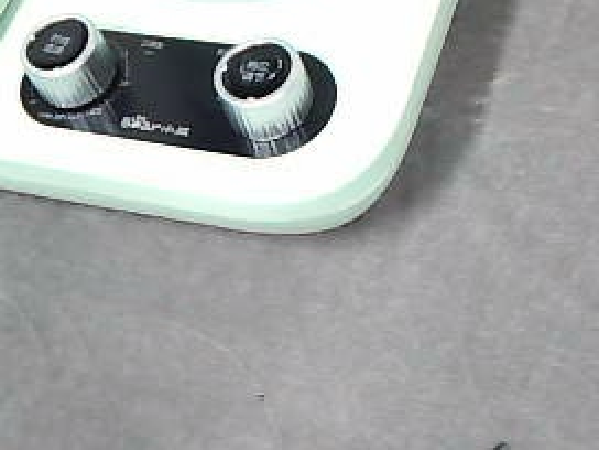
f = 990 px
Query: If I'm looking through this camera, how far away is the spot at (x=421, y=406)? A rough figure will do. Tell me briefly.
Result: Approximately 36 cm.
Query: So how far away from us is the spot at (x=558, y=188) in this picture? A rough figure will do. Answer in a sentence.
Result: The camera is 39 cm from the spot at (x=558, y=188).
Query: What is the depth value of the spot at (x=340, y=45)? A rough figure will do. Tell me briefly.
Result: About 38 cm.
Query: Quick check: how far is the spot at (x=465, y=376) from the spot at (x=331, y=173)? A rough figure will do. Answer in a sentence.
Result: The distance is about 9 cm.
